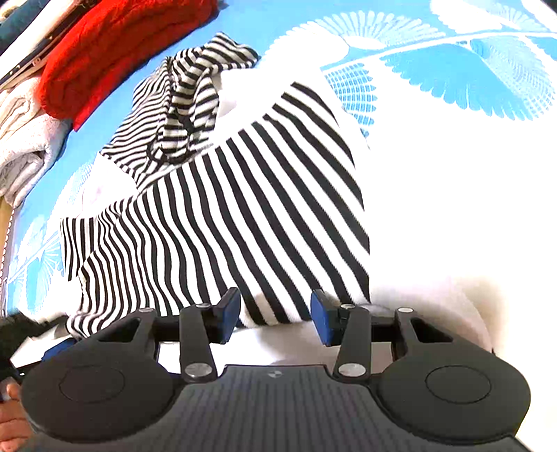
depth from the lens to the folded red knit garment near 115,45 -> 42.1 centimetres
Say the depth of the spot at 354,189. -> 18.3 centimetres
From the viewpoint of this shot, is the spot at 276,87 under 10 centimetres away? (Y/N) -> N
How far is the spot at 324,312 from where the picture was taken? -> 10.1 centimetres
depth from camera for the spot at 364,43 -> 25.5 centimetres
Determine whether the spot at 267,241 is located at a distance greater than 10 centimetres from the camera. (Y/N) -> Y
